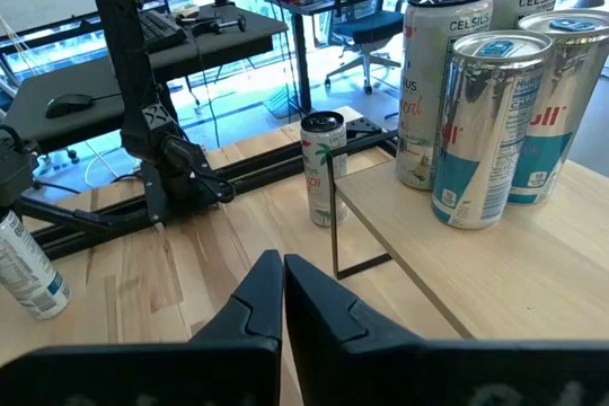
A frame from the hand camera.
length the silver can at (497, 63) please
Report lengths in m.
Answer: 0.142
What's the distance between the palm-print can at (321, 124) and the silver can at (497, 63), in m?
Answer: 0.246
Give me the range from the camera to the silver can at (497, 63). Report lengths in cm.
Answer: 21.5
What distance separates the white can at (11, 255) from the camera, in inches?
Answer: 16.5
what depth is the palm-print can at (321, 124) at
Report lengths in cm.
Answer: 45.3
